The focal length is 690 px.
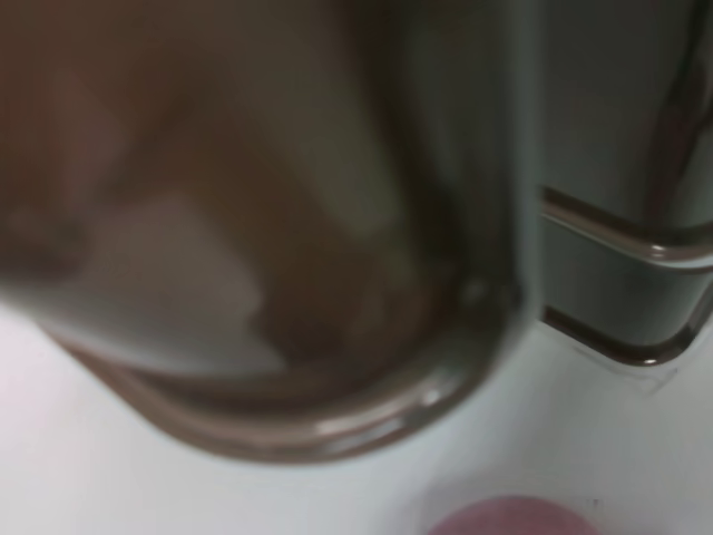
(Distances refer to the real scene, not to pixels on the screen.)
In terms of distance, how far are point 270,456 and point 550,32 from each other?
0.643 ft

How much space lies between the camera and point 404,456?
24.8 centimetres

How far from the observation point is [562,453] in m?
0.237

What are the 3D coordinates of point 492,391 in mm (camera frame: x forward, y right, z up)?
(248, 55, -47)

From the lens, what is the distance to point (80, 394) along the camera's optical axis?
0.930 ft

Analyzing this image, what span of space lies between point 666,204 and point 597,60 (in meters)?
0.041

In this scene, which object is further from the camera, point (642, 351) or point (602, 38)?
point (642, 351)

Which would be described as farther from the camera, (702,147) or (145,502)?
(145,502)

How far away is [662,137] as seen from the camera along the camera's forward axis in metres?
0.113

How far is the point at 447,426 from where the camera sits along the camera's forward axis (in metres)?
0.248

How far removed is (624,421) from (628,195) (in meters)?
0.129

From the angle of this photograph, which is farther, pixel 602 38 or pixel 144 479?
pixel 144 479

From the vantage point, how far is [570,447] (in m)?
0.237

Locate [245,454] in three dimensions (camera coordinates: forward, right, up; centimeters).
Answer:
(26.1, -3.5, -7.3)

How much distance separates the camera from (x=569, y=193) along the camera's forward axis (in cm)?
14.7

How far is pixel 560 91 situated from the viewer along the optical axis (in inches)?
4.60
